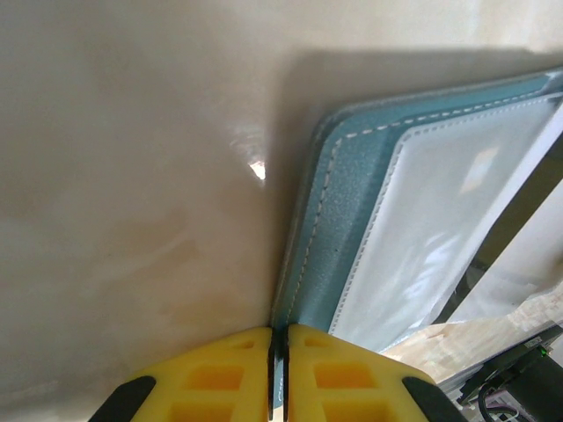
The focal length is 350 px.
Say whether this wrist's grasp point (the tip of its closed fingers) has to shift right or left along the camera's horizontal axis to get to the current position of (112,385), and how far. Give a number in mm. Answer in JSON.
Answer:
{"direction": "left", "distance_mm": 36}

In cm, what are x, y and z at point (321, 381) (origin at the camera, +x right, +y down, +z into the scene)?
(0.9, 3.4, 7.0)

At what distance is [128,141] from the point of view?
0.04m

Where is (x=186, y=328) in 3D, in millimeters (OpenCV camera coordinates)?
(-19, 24, 73)

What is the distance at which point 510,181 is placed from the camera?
97mm

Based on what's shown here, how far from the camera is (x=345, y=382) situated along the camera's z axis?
2.79 inches

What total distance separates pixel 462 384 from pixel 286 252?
0.38m

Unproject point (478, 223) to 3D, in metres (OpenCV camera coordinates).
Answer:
(0.062, 0.003, 0.105)

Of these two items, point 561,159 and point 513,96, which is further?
point 561,159

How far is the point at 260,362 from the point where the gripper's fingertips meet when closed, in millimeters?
26

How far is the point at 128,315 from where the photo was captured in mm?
63

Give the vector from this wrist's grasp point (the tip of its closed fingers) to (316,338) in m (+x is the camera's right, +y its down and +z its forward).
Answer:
(0.009, -0.006, -0.014)

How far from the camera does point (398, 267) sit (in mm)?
95

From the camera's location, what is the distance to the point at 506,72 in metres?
0.07

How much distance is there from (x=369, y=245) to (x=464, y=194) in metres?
0.03

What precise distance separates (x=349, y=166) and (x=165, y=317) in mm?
46

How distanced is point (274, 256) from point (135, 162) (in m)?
0.04

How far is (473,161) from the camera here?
3.13 inches

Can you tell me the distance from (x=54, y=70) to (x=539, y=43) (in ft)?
0.29

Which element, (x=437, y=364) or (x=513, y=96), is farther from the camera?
(x=437, y=364)

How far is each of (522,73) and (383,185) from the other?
0.140ft

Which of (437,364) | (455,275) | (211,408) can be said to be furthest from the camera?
(437,364)

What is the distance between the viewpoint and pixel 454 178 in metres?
0.08

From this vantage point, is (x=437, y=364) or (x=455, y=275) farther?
(x=437, y=364)

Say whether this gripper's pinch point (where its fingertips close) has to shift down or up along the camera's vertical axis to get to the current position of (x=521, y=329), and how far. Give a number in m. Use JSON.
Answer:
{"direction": "down", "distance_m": 0.072}

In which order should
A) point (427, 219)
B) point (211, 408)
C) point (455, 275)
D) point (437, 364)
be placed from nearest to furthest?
point (211, 408) < point (427, 219) < point (455, 275) < point (437, 364)

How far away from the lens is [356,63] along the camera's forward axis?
54 millimetres
